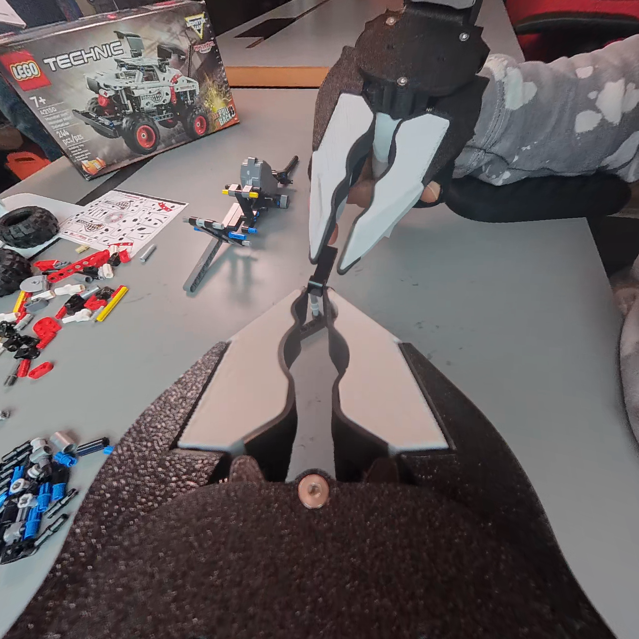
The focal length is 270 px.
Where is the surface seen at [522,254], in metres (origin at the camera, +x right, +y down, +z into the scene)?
(0.191, -0.061, 0.252)

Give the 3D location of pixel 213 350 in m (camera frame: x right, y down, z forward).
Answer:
(-0.037, 0.011, 0.093)

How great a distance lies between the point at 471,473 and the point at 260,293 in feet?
0.72

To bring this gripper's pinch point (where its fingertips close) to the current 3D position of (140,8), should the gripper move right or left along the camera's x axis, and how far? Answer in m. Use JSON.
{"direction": "left", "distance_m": 0.235}

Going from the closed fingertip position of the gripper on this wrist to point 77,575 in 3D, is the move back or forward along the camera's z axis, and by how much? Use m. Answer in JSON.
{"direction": "back", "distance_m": 0.108}

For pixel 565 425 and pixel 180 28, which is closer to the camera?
pixel 565 425

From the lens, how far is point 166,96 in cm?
39.5

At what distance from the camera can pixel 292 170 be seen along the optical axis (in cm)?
37.5

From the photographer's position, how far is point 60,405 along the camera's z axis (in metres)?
0.20

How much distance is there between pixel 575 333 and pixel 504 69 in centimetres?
21.3

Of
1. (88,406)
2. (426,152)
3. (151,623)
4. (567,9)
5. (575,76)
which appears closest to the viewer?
(151,623)

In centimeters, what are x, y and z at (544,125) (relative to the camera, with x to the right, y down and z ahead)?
(19.2, -16.5, 22.9)

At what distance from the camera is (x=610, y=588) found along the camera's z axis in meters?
0.13

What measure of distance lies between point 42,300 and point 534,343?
43.2cm

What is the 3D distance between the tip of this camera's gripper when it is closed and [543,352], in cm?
17.4

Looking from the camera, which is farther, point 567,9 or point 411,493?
point 567,9

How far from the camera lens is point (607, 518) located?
141mm

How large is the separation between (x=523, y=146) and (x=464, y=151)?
0.05 metres

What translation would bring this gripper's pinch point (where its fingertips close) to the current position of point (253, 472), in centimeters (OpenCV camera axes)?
(-1.4, 4.7, -9.5)

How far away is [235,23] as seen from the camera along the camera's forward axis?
2.35 m

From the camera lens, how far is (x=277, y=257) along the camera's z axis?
27.7 cm

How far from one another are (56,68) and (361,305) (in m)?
0.46

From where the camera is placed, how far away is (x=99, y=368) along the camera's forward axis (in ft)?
0.71

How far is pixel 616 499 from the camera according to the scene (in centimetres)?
14.5

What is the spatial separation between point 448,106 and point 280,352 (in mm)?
168

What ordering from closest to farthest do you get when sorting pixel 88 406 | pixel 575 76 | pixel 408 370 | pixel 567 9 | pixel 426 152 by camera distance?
pixel 408 370 < pixel 426 152 < pixel 88 406 < pixel 575 76 < pixel 567 9

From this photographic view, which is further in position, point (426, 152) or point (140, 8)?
point (140, 8)
